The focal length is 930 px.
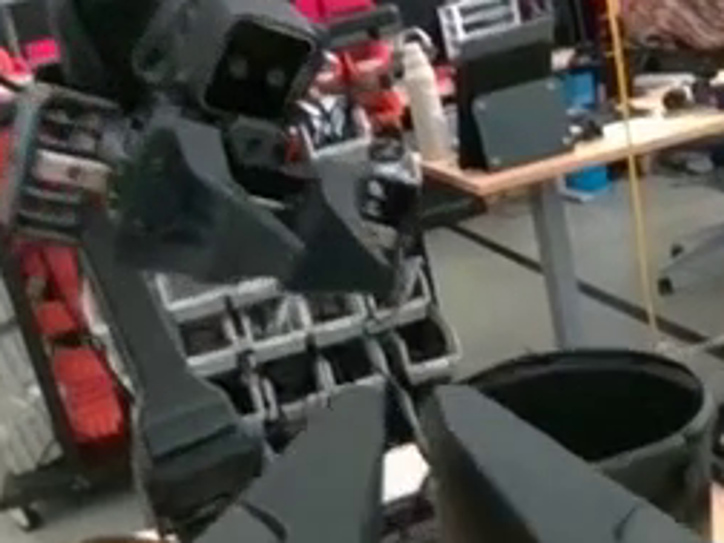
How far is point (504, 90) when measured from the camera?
226.5 cm

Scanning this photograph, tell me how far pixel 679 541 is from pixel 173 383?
1.946 feet

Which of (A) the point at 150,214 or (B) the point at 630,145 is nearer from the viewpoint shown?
(A) the point at 150,214

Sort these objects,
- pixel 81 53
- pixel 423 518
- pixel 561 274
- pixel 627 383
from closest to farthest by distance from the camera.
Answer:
pixel 81 53
pixel 627 383
pixel 423 518
pixel 561 274

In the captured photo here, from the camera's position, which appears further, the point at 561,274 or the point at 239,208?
the point at 561,274

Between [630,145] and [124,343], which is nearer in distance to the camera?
[124,343]

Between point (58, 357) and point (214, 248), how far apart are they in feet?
8.124

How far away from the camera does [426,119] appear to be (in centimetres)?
254.1

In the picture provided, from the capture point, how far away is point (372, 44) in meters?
2.256

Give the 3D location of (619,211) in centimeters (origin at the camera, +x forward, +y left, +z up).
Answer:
(423.3, -114.4, 27.1)

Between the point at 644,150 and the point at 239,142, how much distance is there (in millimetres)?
2036

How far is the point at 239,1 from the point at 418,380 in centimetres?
204.5

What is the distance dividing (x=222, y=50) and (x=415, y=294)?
2024 millimetres

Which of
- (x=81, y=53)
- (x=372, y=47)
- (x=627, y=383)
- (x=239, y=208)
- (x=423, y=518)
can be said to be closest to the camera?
(x=239, y=208)

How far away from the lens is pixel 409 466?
0.810 metres

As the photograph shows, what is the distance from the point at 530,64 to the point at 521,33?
7.8cm

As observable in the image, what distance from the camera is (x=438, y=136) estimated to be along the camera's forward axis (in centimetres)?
252.0

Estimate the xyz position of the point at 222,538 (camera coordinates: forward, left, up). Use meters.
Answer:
(0.068, 0.010, -0.020)

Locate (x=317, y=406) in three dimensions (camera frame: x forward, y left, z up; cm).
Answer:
(230.6, 11.4, -33.4)

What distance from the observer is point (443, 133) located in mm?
2516

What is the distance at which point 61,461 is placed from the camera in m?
2.725

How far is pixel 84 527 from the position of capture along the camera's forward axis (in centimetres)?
254.1

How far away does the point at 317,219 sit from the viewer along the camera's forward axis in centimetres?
37.0
